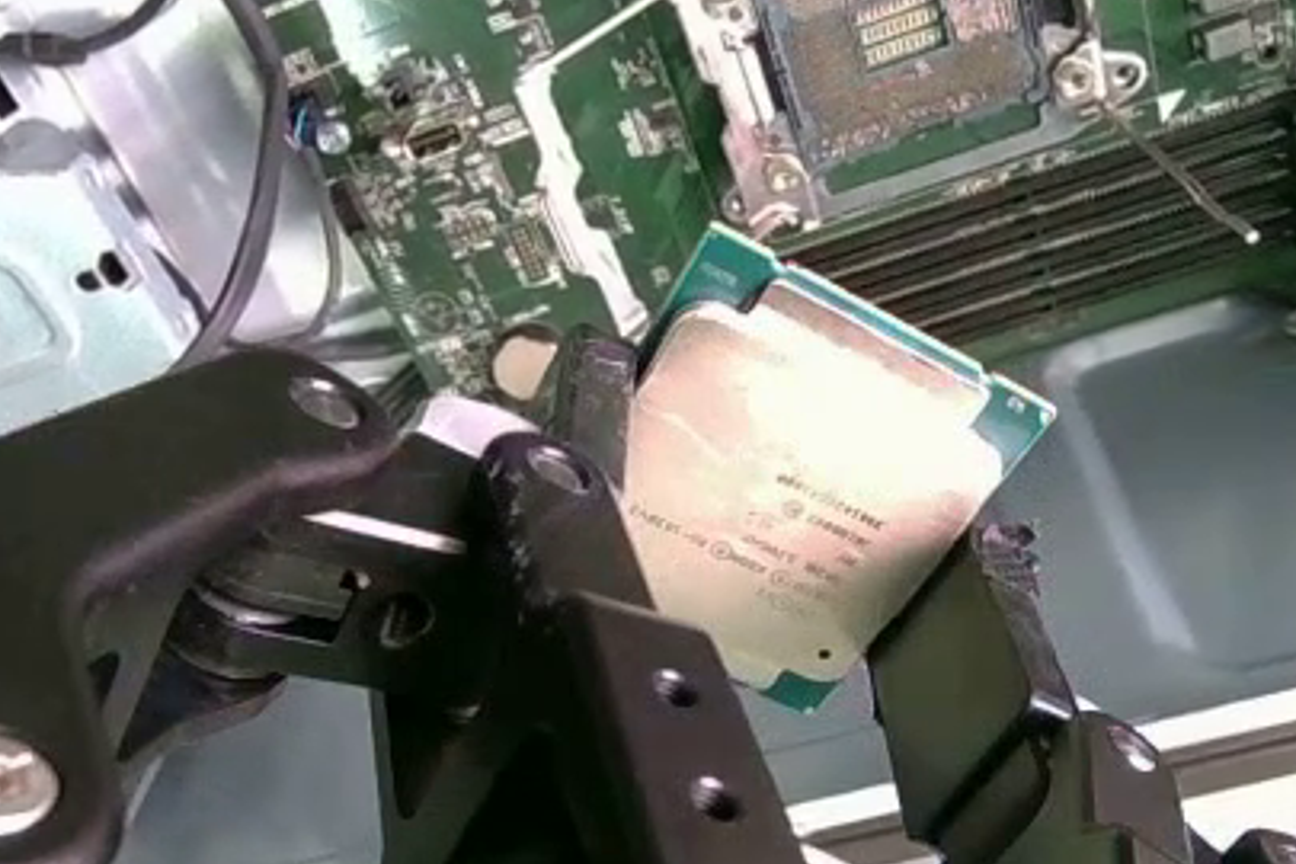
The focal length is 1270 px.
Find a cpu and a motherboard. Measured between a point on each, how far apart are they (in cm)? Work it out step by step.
Cpu: pixel (824, 468), depth ≈ 14.4 cm
Motherboard: pixel (478, 120), depth ≈ 30.1 cm
Offset across the image ≈ 11.5 cm
Depth offset = 30.1 - 14.4 = 15.7 cm
Distance = sqrt(offset across the image^2 + depth offset^2) = sqrt(11.5^2 + 15.7^2) = 19.5 cm
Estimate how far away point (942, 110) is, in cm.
29.5
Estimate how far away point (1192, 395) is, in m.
0.304
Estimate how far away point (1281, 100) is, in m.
0.291
